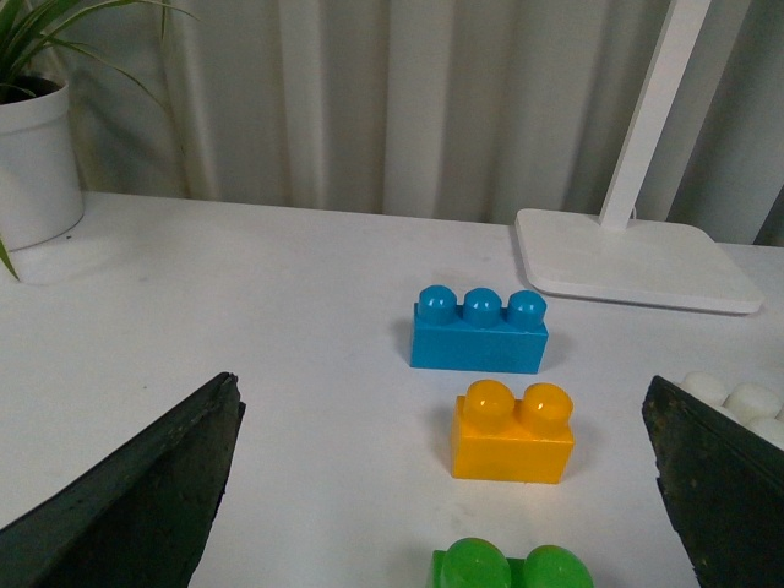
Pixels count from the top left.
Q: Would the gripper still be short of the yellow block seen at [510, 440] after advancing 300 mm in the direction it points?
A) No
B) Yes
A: A
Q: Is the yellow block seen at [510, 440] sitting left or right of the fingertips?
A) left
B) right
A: B
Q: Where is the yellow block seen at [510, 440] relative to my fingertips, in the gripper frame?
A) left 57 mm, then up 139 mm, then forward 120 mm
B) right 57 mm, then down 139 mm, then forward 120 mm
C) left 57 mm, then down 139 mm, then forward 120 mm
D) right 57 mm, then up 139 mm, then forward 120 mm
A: B
